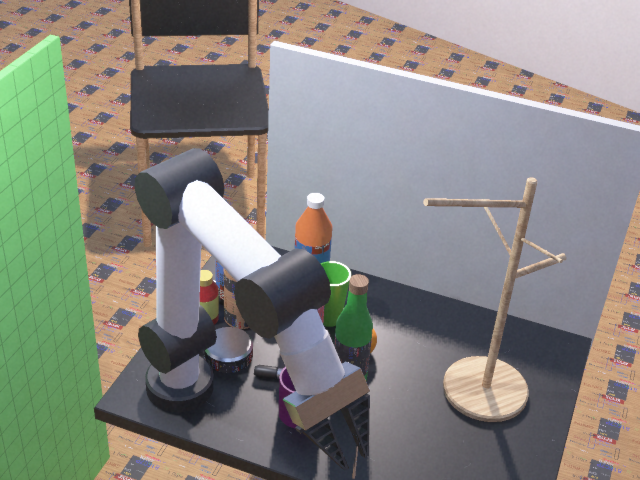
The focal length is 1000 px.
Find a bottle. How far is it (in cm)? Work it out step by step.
Position in the image: (355, 326)
Edge pixels: (336, 325), (372, 329)
Span in pixels = √((372 − 336)² + (329 − 325)²) = 36 px
Actual span ≈ 5.9 cm
Depth = focal length × actual span ÷ span in pixels = 1000 × 5.9 ÷ 36 = 163.9 cm
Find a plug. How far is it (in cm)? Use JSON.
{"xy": [267, 372], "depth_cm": 168.7}
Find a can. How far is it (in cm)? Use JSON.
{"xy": [230, 350], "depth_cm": 170.0}
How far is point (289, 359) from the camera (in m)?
1.288
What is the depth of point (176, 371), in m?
1.601
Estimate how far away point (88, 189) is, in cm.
359.2
